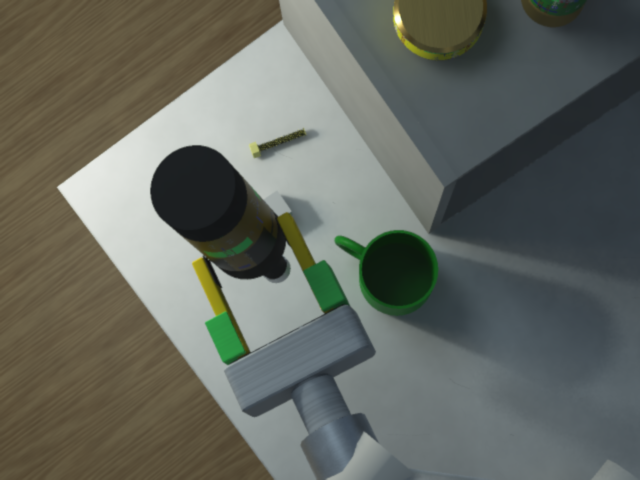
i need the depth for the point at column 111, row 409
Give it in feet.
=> 8.0 feet
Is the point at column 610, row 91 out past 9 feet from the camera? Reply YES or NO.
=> NO
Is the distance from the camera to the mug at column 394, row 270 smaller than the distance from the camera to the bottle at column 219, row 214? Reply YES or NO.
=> NO
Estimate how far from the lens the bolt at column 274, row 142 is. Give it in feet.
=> 5.7 feet
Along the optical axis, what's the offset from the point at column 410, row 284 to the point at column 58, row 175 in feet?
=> 2.5 feet
